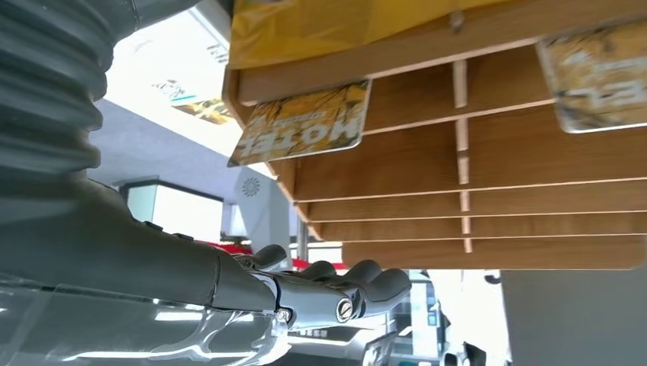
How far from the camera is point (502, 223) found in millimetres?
202

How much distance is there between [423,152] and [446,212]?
39 mm

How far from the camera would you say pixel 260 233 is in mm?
1524

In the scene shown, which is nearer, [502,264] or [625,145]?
[625,145]

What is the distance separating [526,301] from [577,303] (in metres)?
0.042

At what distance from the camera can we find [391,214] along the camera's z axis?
20.7 centimetres

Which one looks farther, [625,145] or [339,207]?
[339,207]

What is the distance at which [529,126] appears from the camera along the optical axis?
0.547 ft

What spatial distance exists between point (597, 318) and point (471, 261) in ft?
0.596

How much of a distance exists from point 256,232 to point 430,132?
1.412 metres

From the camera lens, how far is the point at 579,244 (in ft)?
0.655

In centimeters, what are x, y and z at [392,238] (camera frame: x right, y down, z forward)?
(4.9, 3.6, 22.9)

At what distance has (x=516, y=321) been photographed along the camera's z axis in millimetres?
319

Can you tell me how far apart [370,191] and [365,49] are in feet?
0.270

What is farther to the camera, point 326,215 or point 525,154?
point 326,215

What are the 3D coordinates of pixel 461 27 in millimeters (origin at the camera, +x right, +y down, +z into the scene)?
(51, -59, 119)

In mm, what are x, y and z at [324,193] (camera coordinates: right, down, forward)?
(1, 4, 203)

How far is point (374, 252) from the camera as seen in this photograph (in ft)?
0.829

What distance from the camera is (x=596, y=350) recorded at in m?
0.290

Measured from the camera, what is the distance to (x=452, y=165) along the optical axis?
7.04 inches
